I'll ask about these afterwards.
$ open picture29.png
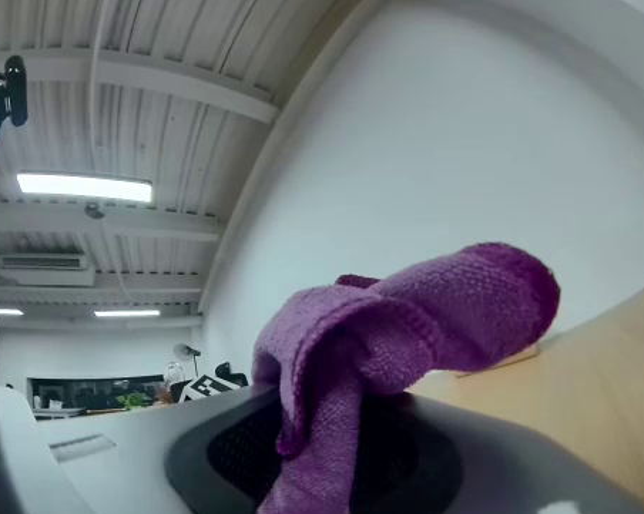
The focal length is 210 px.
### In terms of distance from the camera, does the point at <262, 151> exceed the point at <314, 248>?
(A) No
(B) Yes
(B) Yes

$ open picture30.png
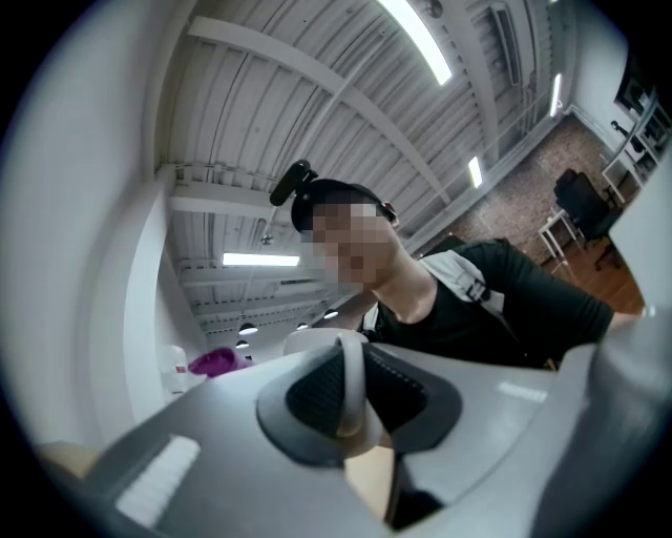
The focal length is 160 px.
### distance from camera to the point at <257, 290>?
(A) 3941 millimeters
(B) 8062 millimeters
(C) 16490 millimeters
(A) 3941 millimeters

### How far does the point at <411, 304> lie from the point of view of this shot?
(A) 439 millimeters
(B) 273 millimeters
(B) 273 millimeters

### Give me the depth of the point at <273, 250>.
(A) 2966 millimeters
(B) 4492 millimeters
(A) 2966 millimeters

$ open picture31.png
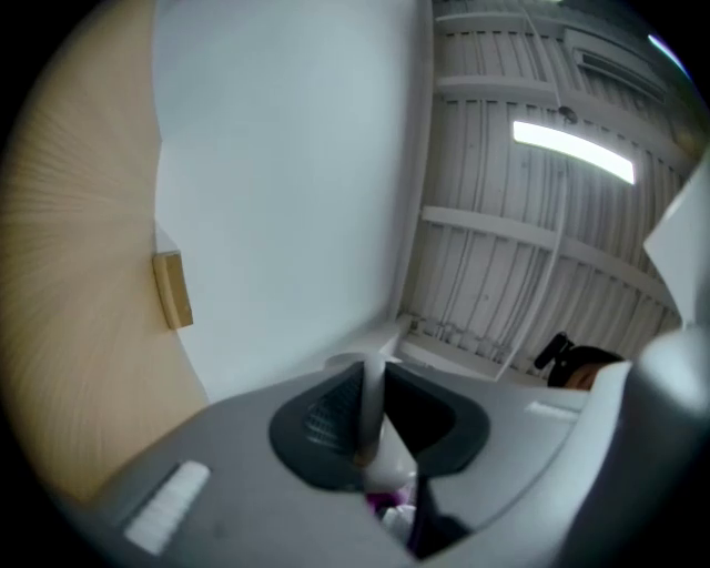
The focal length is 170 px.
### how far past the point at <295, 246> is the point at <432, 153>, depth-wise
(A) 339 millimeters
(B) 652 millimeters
(B) 652 millimeters

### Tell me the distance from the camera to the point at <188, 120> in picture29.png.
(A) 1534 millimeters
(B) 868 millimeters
(A) 1534 millimeters

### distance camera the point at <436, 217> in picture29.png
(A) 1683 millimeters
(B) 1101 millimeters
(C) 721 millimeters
(C) 721 millimeters

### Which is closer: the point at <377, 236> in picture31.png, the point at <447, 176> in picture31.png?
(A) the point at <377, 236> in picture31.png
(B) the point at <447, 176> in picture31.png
(A) the point at <377, 236> in picture31.png

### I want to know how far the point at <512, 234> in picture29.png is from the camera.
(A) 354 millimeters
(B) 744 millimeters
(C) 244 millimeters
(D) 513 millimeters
(D) 513 millimeters

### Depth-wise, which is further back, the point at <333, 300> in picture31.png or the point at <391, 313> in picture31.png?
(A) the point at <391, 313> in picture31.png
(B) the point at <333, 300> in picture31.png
(A) the point at <391, 313> in picture31.png

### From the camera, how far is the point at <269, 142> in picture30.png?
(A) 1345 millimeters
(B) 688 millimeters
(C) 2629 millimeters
(A) 1345 millimeters

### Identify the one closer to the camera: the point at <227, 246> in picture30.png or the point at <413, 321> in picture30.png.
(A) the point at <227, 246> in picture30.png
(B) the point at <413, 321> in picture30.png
(B) the point at <413, 321> in picture30.png

